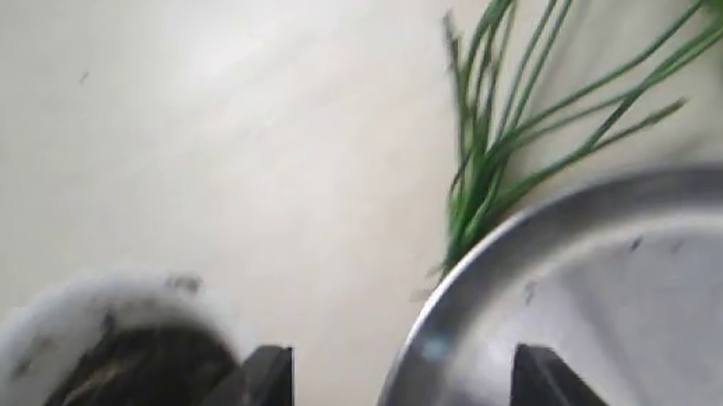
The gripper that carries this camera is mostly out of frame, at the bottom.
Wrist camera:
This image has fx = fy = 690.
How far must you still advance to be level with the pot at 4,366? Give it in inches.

~3.9 in.

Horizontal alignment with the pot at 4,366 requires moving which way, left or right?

Left.

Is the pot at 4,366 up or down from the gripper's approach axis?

Down.

